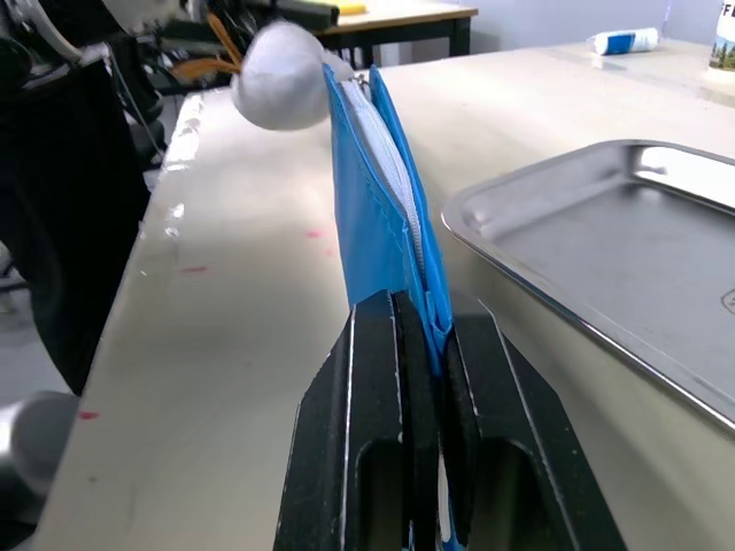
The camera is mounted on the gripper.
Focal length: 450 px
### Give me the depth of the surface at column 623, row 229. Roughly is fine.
The surface at column 623, row 229 sits about 30 centimetres away.

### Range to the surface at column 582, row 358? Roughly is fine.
The depth is 20 centimetres.

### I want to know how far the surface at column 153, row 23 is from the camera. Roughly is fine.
Its depth is about 32 centimetres.

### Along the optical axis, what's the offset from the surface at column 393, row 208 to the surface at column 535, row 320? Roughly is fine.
Close to 11 centimetres.

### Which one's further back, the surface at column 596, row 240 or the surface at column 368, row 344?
The farther one is the surface at column 596, row 240.

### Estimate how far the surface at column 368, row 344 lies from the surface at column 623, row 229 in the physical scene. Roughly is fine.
29 centimetres

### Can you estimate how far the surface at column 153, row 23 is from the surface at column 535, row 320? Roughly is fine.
The distance is about 33 centimetres.

